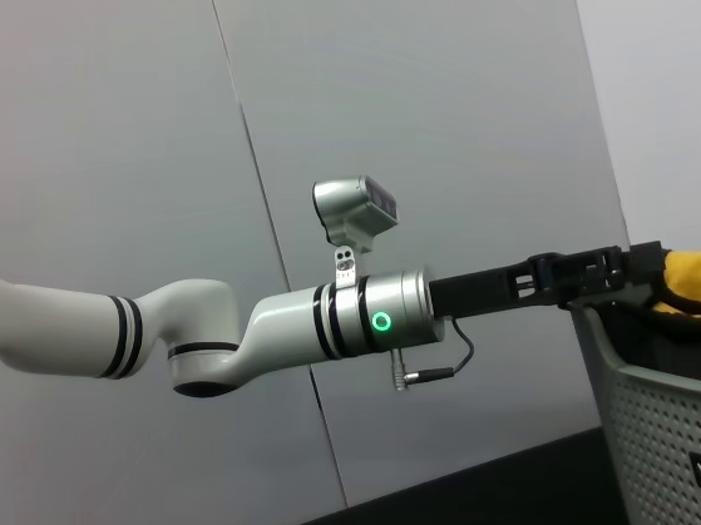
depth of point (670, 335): 19.4 inches
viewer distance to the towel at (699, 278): 19.5 inches
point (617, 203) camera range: 34.0 inches
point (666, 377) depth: 19.2 inches
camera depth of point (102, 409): 29.9 inches
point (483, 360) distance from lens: 33.1 inches
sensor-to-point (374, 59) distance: 31.6 inches
